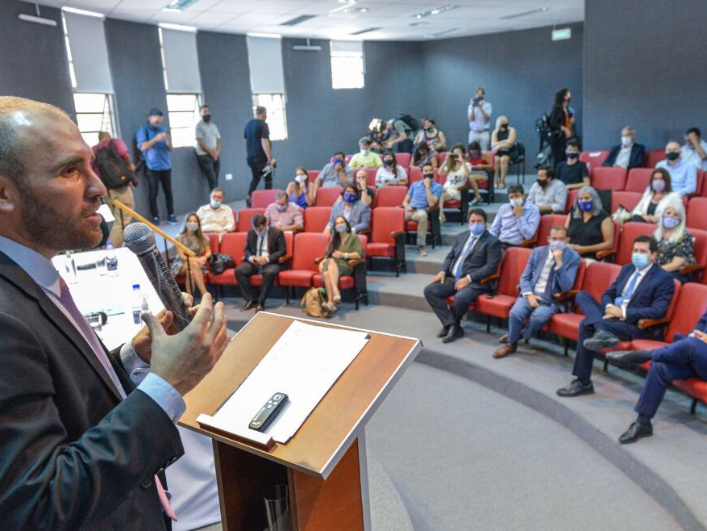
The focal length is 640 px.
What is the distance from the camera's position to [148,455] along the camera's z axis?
98 centimetres

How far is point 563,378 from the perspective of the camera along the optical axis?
182 inches

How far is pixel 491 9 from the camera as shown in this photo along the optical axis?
410 inches

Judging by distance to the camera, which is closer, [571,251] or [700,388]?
[700,388]

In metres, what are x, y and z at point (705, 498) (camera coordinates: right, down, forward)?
(1.73, 1.14, 3.05)

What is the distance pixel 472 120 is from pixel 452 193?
3746 mm

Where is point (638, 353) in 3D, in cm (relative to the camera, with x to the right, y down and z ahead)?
(181, 56, 398)

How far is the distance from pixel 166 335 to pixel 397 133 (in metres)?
11.8

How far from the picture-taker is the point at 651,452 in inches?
139

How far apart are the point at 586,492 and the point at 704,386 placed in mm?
943

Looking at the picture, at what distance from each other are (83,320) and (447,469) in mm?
3048

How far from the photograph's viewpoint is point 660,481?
3282 millimetres

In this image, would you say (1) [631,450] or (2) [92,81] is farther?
(2) [92,81]

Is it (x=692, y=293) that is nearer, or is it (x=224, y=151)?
(x=692, y=293)

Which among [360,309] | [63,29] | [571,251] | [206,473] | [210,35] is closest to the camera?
[206,473]

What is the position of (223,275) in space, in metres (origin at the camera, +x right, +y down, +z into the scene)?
(-1.43, 0.11, 7.21)

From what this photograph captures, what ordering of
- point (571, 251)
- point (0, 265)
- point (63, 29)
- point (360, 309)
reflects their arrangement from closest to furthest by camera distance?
point (0, 265)
point (571, 251)
point (360, 309)
point (63, 29)

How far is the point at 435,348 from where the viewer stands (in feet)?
17.8

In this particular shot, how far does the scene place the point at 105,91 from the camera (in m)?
9.54

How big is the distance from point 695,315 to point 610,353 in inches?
25.3

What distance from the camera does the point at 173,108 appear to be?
1115 centimetres

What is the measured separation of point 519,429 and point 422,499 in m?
1.04

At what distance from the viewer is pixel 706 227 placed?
6001mm
